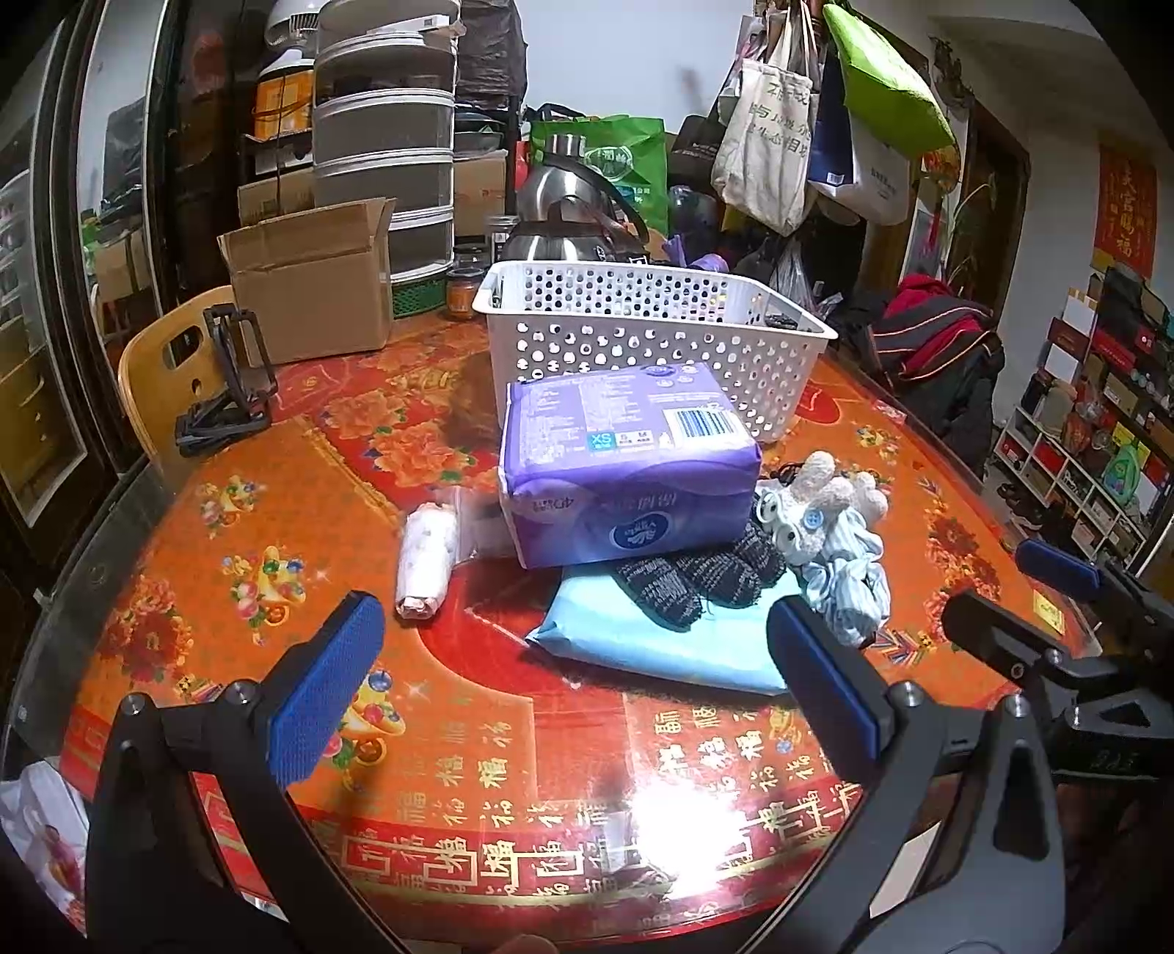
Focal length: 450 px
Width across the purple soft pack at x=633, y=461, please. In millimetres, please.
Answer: 118 mm.
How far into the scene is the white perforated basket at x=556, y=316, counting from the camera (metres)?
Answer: 0.303 m.
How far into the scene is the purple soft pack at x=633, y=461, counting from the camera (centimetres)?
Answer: 19.5 cm.
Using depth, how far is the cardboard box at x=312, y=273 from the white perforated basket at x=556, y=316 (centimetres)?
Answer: 36.9 cm.
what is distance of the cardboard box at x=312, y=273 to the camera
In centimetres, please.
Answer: 45.3 cm.
